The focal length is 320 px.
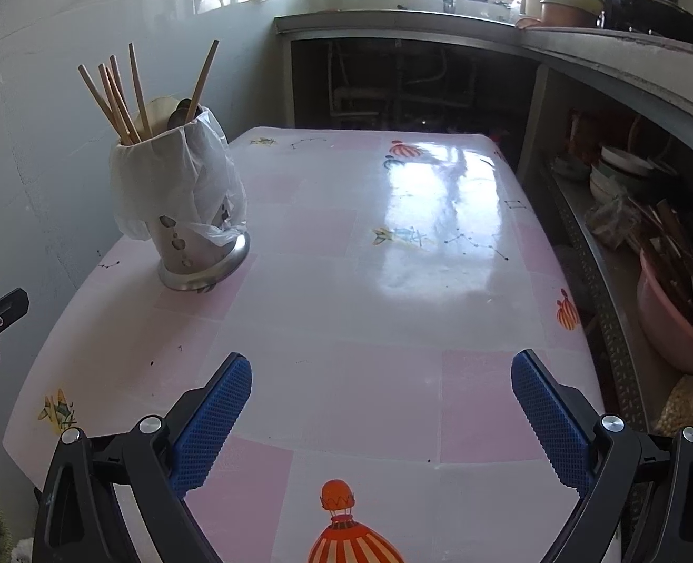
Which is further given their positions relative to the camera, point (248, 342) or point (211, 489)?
point (248, 342)

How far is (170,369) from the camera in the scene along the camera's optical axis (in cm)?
25.1

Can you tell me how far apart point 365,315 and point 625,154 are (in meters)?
0.831

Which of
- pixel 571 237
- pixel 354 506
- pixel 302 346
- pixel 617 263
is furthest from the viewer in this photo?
pixel 571 237

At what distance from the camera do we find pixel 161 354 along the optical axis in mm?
263

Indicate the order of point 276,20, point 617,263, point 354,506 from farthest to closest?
point 276,20 → point 617,263 → point 354,506

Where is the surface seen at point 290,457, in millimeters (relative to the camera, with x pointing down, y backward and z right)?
(122, -200, -42)

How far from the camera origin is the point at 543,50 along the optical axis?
1.873 feet

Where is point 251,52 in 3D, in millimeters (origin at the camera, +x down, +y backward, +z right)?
(-804, -909, -365)

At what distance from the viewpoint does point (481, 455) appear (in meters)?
0.187

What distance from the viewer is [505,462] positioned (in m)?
0.179

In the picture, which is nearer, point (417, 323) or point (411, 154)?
point (417, 323)

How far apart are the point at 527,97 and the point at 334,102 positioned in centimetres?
101.2

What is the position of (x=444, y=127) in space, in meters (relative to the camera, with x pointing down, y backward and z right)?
(-0.739, -1.371, 0.456)

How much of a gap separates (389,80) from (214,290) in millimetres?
1519

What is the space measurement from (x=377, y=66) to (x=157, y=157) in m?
1.564

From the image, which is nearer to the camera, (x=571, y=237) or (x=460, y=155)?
(x=460, y=155)

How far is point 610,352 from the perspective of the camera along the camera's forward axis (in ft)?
1.281

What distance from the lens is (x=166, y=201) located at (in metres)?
0.243

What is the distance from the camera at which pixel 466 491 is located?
17.0 centimetres

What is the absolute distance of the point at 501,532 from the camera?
0.143 m

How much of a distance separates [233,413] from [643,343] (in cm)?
55.2

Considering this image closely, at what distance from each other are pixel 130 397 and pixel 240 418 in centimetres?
11.5
